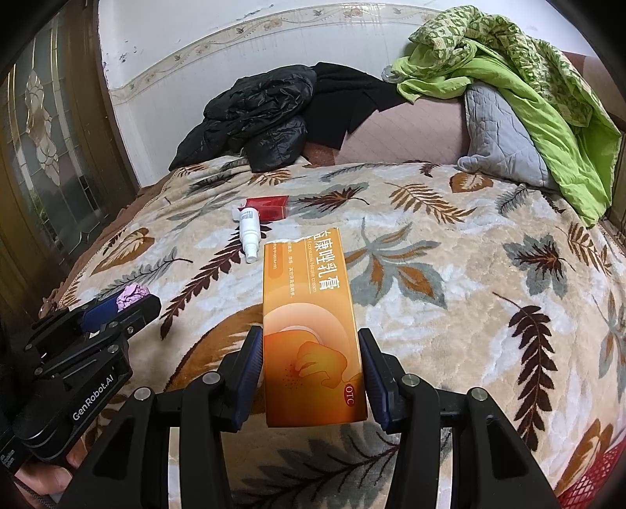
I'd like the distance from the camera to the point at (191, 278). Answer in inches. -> About 11.4 in
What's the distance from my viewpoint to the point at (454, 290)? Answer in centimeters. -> About 21.6 cm
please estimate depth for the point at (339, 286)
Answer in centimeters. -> About 11.5 cm
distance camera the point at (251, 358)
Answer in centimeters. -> About 9.4 cm
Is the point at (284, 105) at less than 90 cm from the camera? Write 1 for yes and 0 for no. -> 1
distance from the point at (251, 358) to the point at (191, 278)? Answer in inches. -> About 9.3 in
